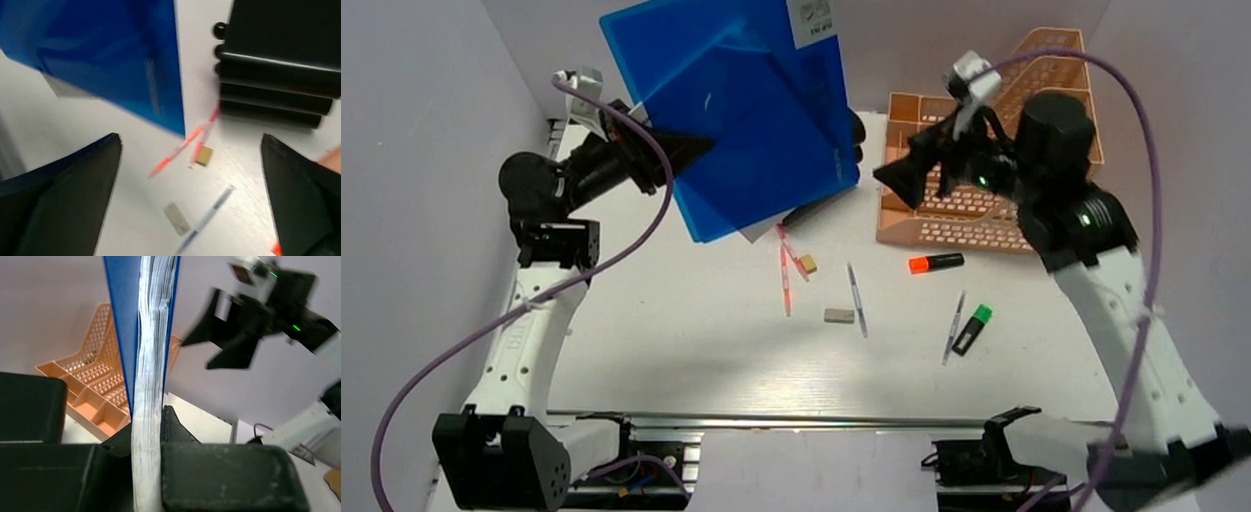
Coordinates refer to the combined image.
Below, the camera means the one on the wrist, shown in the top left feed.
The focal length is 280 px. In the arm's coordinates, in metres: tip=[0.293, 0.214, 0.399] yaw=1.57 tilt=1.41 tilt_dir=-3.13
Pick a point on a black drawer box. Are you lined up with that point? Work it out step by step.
Black drawer box: pixel (284, 55)
Spot straight below the gripper: (210, 228)
Gap right in the picture ≈ 0.116 m
Gap up in the picture ≈ 0.216 m
Picture right, in the arm's axes = (cos(yaw), sin(yaw)) = (cos(1.57), sin(1.57)) = (0.001, 1.000)
Picture up, in the arm's axes = (-sin(yaw), cos(yaw)) = (-1.000, 0.001)
Move = gap right × picture right + gap up × picture up = 0.116 × (0.001, 1.000) + 0.216 × (-1.000, 0.001) = (-0.216, 0.116) m
New position = tip + move = (0.293, 0.214) + (-0.216, 0.116) = (0.077, 0.330) m
Length of the move = √((-0.216)² + 0.116²) = 0.245 m
Lined up (within 0.02 m)? 0.245 ≥ 0.02, so no
